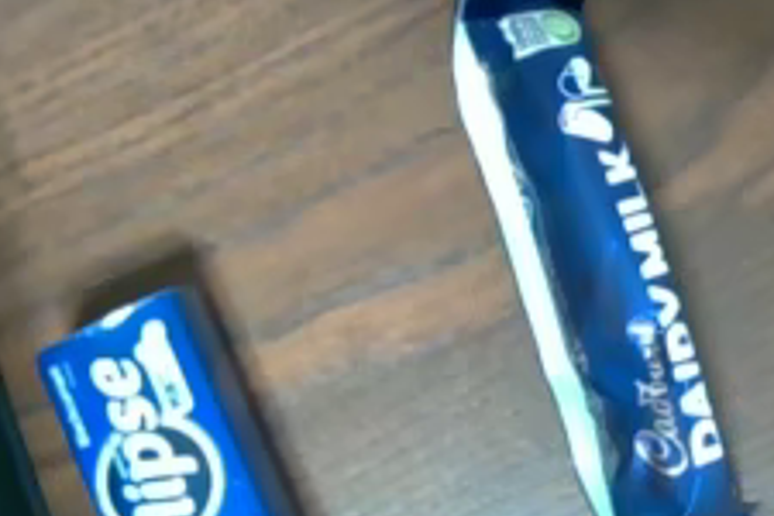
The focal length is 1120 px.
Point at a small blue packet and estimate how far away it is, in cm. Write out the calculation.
Position in the image: (586, 252)
Edges: (521, 293), (665, 245)
Apparent size = √((665 − 521)² + (293 − 245)²) = 152 px
Physical size ≈ 3.5 cm
Depth = focal length × physical size / apparent size = 1120 × 3.5 / 152 = 25.8 cm
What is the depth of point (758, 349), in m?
0.269
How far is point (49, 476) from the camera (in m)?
0.288
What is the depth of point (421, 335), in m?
0.279
